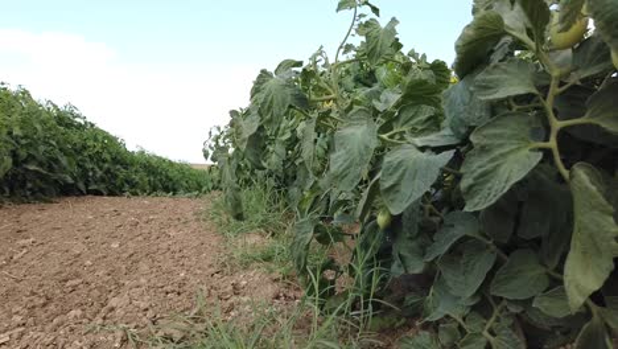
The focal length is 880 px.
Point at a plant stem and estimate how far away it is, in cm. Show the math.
Pixel: (555, 127)
Endpoints: (552, 74), (567, 181)
Size in the image = √((567 − 552)² + (181 − 74)²) = 108 px
Real size ≈ 10.2 cm
Distance from the camera = focal length × real size ÷ size in the image = 880 × 10.2 ÷ 108 = 83.1 cm
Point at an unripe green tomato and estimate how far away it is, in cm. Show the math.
Pixel: (568, 35)
Endpoints: (551, 38), (586, 25)
Size in the image = √((586 − 551)² + (38 − 25)²) = 37 px
Real size ≈ 3.6 cm
Distance from the camera = focal length × real size ÷ size in the image = 880 × 3.6 ÷ 37 = 85.6 cm
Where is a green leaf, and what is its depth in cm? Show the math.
Pixel: (498, 159)
Endpoints: (465, 209), (527, 115)
Size in the image = √((527 − 465)² + (209 − 115)²) = 113 px
Real size ≈ 10.4 cm
Distance from the camera = focal length × real size ÷ size in the image = 880 × 10.4 ÷ 113 = 81.0 cm
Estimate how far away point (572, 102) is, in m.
0.86
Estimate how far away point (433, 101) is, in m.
1.04
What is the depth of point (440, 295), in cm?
99.3
